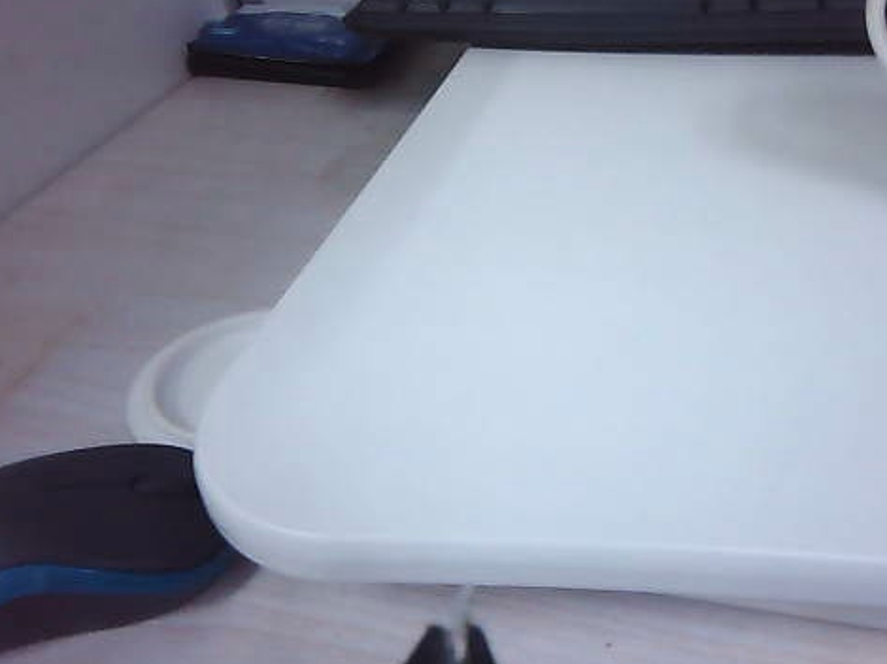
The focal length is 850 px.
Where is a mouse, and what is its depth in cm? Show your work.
Pixel: (87, 538)
Edge pixels: (46, 454), (85, 631)
Span in pixels = √((85 - 46)² + (631 - 454)²) = 181 px
Actual span ≈ 5.4 cm
Depth = focal length · actual span / span in pixels = 850 · 5.4 / 181 = 25.4 cm
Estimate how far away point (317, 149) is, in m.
0.491
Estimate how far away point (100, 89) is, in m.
0.514
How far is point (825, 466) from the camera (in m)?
0.219
